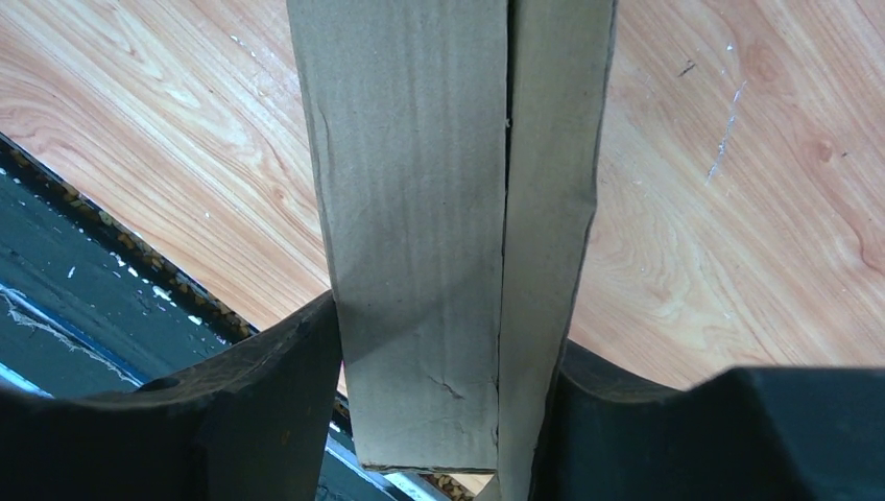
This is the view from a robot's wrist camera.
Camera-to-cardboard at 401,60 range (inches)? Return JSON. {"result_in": 3.8}
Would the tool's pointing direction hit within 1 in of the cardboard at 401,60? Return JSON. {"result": false}
